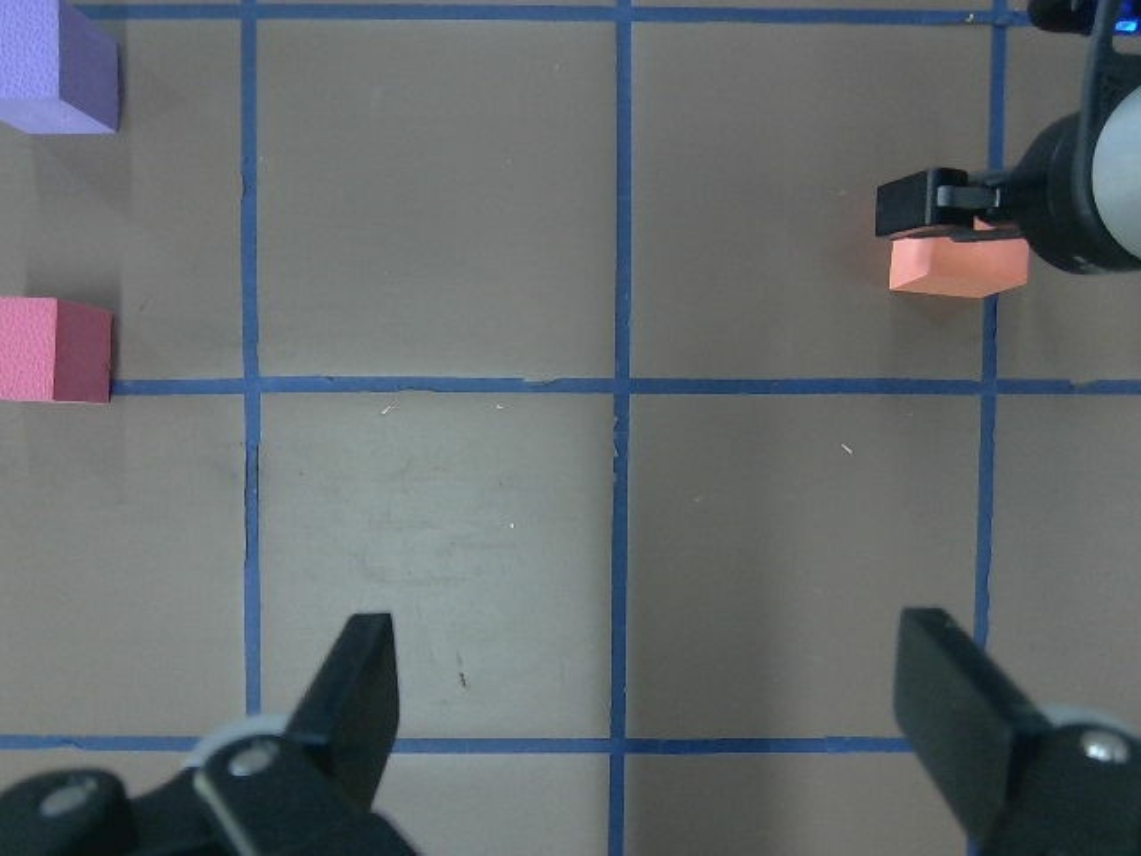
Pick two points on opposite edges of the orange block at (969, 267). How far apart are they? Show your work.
Real span ≈ 7.6 cm
Edges: (892, 266), (1027, 269)
Span in pixels = sqrt((1027 - 892)^2 + (269 - 266)^2) = 135 px
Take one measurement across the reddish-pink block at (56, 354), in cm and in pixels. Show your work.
Real span ≈ 5.7 cm
Edges: (56, 300), (56, 400)
Span in pixels = 400 - 300 = 100 px
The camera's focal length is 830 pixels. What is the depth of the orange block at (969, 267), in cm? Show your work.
Depth = focal length * real span / span in pixels = 830 * 7.6 / 135 = 46.7 cm
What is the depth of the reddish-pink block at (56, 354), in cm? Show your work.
Depth = focal length * real span / span in pixels = 830 * 5.7 / 100 = 47.3 cm
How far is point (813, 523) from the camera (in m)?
0.54
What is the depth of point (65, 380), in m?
0.48
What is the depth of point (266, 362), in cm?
53.1
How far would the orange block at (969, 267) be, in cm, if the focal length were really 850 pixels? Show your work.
Depth = focal length * real span / span in pixels = 850 * 7.6 / 135 = 47.9 cm
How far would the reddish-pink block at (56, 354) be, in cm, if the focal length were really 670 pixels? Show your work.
Depth = focal length * real span / span in pixels = 670 * 5.7 / 100 = 38.2 cm
